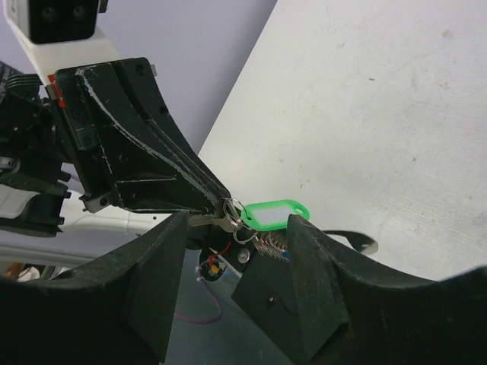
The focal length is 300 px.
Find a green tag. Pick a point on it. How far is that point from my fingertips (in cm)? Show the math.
Where the fingertips would meet: at (236, 219), depth ≈ 14.9 cm
Green tag: at (264, 217), depth ≈ 18.3 cm
Ahead = object depth − fingertip depth = 18.3 − 14.9 = 3.4 cm
Right of the fingertips ≈ 1.7 cm
Down from the fingertips ≈ 0.3 cm
Total distance = √(ahead² + right² + down²) = √(3.4² + 1.7² + 0.3²) = 3.8 cm
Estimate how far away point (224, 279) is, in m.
0.64
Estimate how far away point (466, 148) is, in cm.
41.8
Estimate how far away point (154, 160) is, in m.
0.20
